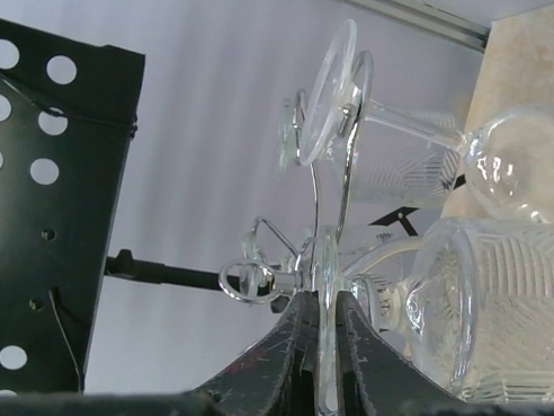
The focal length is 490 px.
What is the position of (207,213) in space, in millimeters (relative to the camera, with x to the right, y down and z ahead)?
(-96, 9, 718)

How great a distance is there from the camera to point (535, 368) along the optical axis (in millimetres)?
145

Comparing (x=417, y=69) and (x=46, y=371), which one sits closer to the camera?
(x=46, y=371)

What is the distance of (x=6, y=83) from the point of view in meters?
0.426

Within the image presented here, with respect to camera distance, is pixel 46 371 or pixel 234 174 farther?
pixel 234 174

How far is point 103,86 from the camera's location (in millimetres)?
430

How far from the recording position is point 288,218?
73.8cm

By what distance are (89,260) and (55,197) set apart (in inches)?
2.40

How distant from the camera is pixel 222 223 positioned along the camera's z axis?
2.376 ft

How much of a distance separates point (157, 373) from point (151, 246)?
7.78 inches

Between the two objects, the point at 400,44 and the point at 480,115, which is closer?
the point at 480,115

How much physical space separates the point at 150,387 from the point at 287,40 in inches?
21.58

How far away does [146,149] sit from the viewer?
691mm

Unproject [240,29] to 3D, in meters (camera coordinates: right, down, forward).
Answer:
(-0.047, -0.242, 0.686)

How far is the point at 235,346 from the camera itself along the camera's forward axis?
0.762 m

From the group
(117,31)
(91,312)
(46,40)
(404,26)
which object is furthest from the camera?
(404,26)

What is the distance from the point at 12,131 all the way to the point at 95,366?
0.420 meters

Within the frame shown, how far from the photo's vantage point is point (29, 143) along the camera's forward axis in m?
0.435

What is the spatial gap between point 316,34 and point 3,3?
38.9 centimetres

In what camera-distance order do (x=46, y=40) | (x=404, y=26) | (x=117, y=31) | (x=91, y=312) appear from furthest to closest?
(x=404, y=26), (x=117, y=31), (x=91, y=312), (x=46, y=40)

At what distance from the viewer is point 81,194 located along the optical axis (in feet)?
1.454

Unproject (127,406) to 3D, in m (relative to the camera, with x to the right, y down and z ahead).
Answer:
(-0.010, 0.014, 0.034)

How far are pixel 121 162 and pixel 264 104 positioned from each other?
313 millimetres
